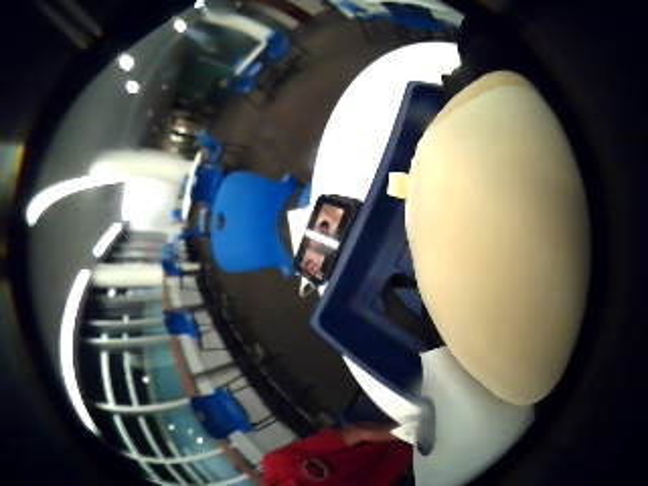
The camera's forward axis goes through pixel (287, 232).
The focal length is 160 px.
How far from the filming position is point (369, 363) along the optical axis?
164 millimetres
